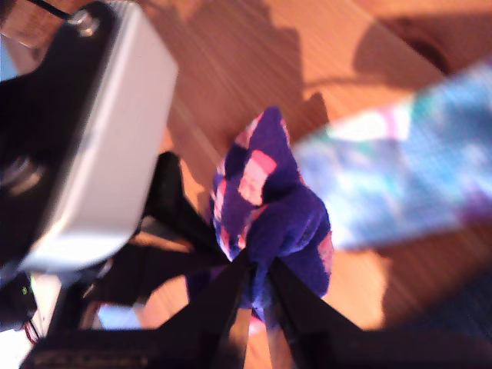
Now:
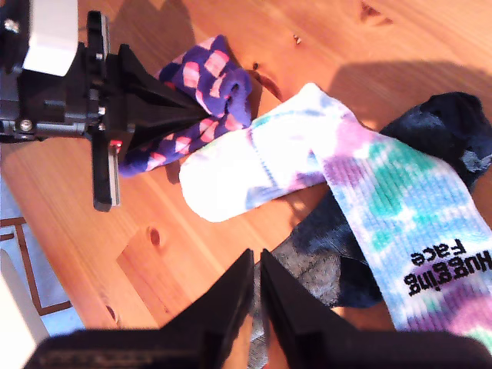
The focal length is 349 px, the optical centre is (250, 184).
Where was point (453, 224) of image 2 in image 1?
out of view
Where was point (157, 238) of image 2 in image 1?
hidden
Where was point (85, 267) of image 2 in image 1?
hidden
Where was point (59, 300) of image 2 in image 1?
hidden
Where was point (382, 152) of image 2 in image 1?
out of view
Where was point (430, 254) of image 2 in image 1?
out of view
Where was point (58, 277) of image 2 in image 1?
hidden
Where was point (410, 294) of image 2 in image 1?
out of view
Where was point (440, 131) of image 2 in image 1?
out of view
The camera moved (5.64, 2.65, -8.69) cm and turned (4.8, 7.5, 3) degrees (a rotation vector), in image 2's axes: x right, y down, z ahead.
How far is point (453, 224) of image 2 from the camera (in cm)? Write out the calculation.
Match in image 1: out of view, so can't triangulate
Depth by eye ≈ 21.3 cm
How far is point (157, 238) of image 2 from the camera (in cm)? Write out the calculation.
Match in image 1: hidden, so can't triangulate
Depth by eye ≈ 34.5 cm
